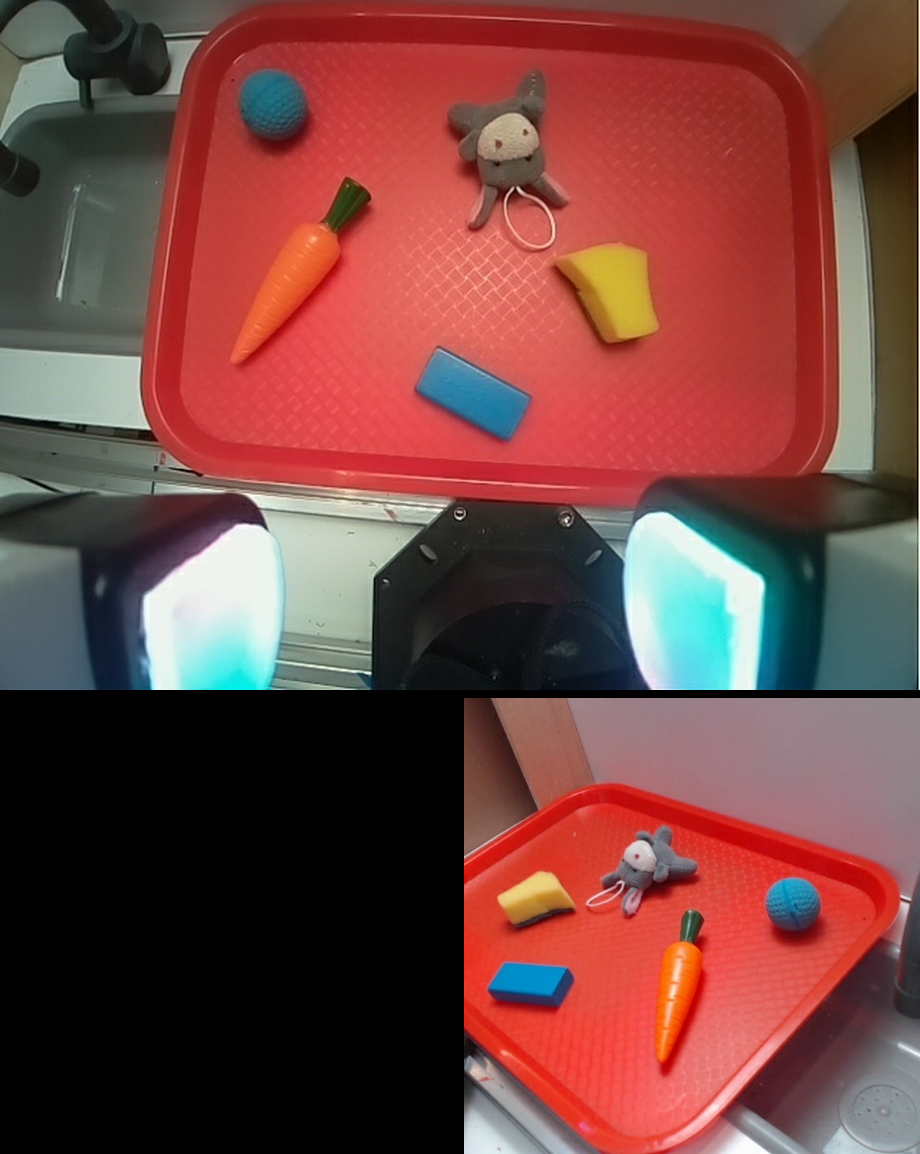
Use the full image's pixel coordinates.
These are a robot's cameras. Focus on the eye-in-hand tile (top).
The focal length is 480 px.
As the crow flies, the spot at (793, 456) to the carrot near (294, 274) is 30.8 centimeters.
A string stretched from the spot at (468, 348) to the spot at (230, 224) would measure 16.9 centimeters.
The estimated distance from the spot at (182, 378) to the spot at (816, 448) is 37.9 centimeters.
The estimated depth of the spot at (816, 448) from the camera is 25.7 centimeters.
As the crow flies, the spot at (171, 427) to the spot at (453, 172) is 23.1 centimeters.
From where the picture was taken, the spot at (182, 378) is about 28.9 centimeters away.
